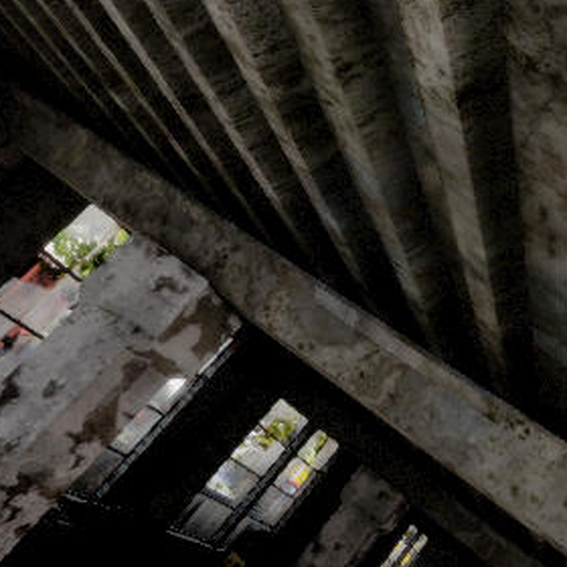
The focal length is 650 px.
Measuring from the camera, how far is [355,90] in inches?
89.5

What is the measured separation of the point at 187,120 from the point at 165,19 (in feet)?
3.33

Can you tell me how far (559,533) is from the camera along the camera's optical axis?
290 centimetres

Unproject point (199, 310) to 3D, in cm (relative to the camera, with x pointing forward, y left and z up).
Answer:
(444, 51, -19)

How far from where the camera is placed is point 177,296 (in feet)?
14.5

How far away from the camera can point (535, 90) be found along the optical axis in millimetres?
1761

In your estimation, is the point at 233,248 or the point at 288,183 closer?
the point at 288,183

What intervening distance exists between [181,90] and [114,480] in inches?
306

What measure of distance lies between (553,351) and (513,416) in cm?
39

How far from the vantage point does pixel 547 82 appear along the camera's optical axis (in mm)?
1699

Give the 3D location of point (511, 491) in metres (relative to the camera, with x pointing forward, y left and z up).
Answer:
(3.08, -1.15, -1.05)

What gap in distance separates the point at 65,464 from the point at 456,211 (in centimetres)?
330

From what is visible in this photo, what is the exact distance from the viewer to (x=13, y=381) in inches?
179

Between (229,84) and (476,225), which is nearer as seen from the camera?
(476,225)

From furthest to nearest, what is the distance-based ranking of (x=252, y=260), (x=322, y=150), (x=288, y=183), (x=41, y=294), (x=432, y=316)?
(x=41, y=294), (x=252, y=260), (x=288, y=183), (x=432, y=316), (x=322, y=150)

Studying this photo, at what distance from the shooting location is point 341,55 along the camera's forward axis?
84.9 inches

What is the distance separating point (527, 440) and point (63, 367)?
2.93 m

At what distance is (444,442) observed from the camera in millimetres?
3346

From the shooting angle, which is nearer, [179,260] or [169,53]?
[169,53]

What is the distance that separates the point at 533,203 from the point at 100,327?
124 inches

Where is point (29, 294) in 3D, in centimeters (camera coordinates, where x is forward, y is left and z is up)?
(1652, 569, -31)

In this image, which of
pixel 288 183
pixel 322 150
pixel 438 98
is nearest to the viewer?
pixel 438 98

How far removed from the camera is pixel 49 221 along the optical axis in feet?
24.5
